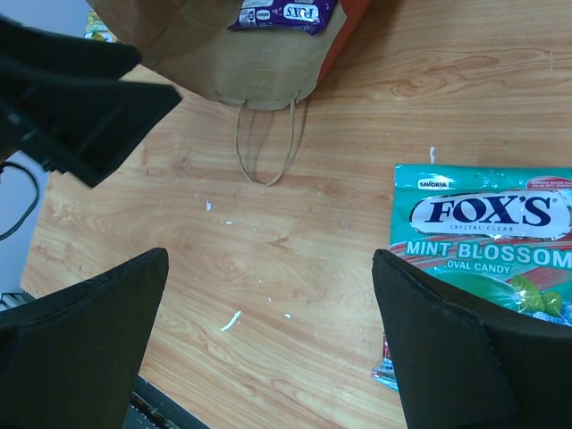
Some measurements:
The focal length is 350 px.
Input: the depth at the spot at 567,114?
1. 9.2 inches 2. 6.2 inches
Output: 1. 9.2 inches
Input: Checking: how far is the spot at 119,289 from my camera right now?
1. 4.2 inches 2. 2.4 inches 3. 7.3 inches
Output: 1. 4.2 inches
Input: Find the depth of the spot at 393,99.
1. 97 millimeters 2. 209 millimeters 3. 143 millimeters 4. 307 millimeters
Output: 4. 307 millimeters
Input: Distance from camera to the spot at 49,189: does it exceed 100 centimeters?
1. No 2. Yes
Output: 1. No
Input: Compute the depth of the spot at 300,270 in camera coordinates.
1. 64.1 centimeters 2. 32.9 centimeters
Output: 2. 32.9 centimeters
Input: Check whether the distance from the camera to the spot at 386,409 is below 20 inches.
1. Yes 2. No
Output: 1. Yes
